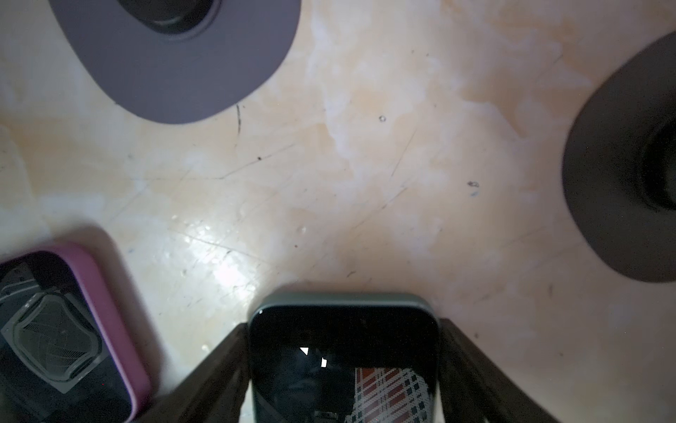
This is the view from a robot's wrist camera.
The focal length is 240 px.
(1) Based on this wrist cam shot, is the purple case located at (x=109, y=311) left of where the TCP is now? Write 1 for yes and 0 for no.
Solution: 1
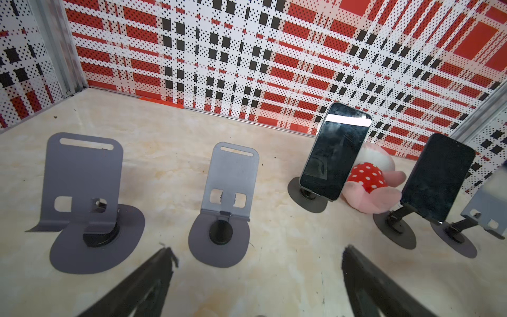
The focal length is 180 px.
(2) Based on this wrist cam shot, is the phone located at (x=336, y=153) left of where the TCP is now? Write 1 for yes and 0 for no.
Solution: 0
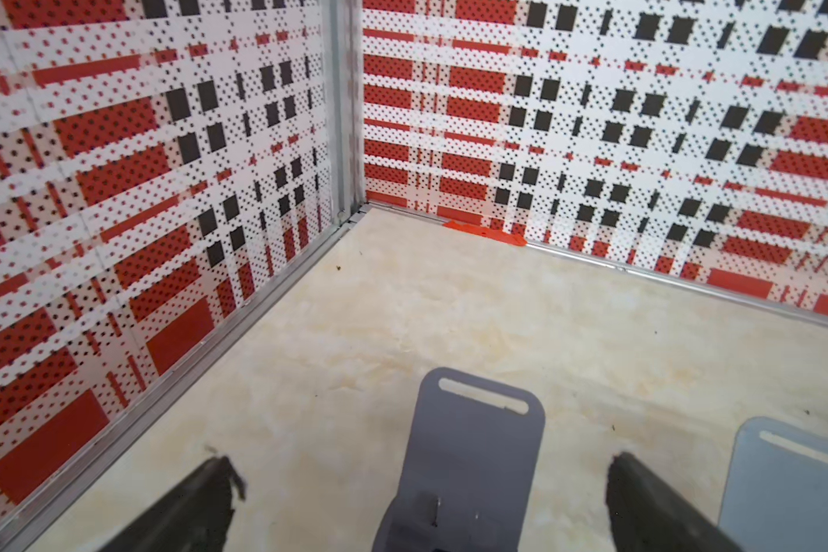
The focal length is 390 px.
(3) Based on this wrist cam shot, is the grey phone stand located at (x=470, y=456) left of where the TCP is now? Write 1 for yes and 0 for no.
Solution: 0
